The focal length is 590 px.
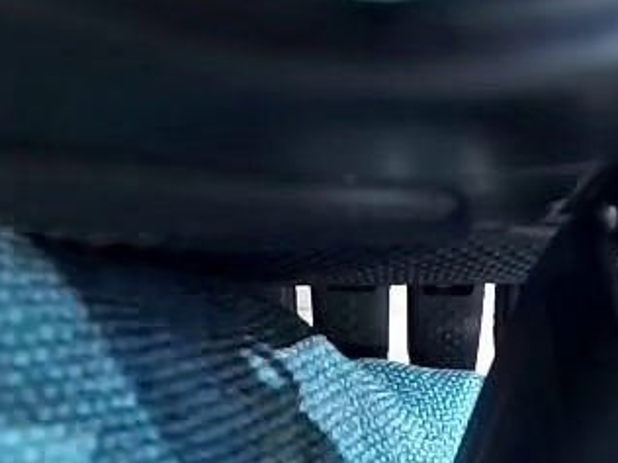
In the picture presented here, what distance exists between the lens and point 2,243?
0.069 m

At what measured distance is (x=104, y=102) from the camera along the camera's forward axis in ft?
0.193

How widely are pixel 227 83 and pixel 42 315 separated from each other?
1.23 inches

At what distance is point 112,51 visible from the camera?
0.056 meters

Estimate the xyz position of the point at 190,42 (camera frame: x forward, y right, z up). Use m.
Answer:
(0.054, -0.009, 0.015)

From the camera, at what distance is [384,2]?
0.166 ft

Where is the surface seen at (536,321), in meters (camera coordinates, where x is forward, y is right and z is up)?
(0.061, 0.025, -0.009)

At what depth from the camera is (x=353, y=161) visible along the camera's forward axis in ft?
0.197

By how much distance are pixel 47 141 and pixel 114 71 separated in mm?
11

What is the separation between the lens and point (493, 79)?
5.2cm

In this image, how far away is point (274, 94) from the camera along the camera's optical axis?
56 mm

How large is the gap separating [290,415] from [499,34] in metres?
0.048

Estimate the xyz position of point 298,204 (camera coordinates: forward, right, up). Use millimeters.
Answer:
(65, -1, 3)

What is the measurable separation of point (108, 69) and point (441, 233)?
36 millimetres

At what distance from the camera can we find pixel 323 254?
0.250ft

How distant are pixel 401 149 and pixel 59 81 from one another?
0.030m

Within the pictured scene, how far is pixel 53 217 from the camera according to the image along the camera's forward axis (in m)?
0.069
